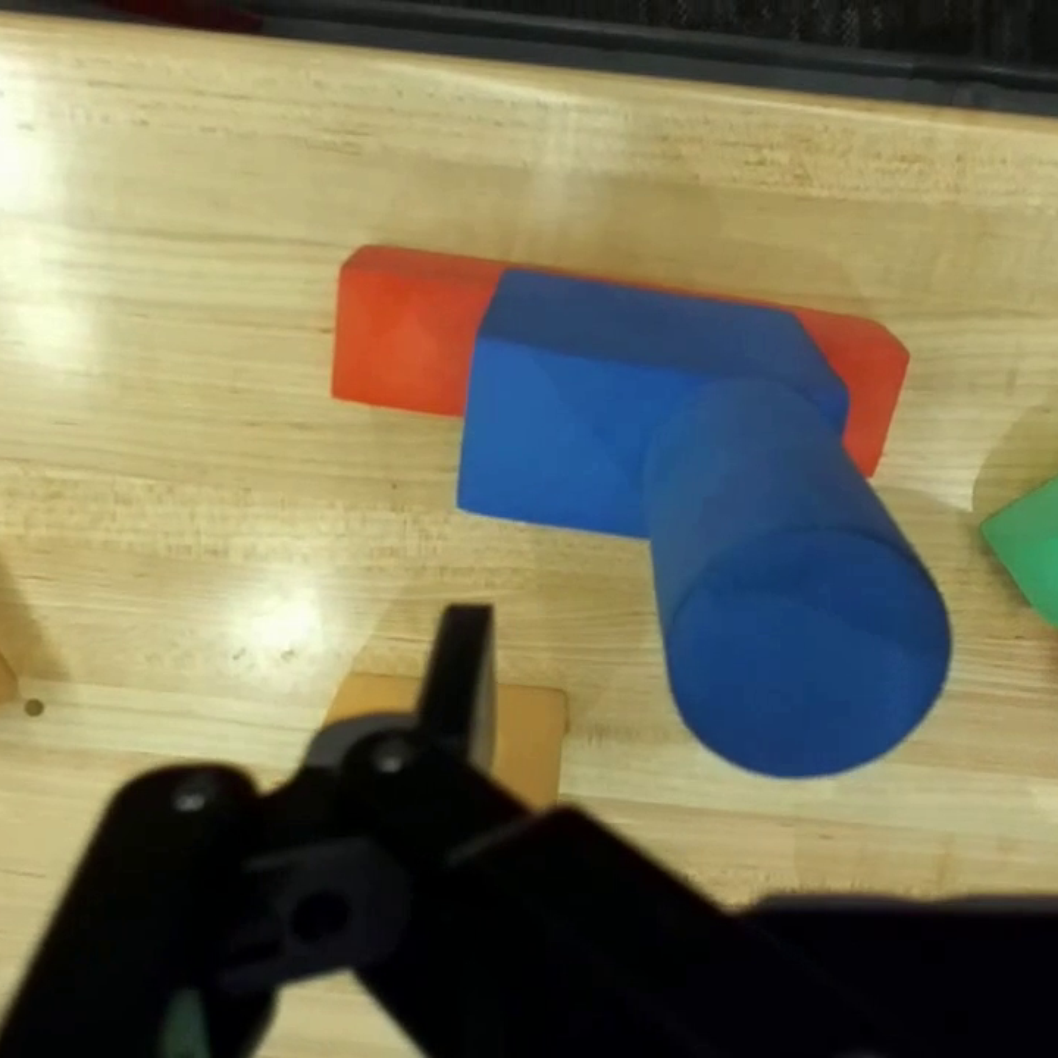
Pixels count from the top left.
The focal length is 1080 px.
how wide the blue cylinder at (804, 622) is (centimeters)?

3.6 cm

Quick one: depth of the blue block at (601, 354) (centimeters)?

20.8 cm

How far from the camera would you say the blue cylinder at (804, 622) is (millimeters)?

138 mm

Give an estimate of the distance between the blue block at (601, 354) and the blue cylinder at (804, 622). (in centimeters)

8.7 cm

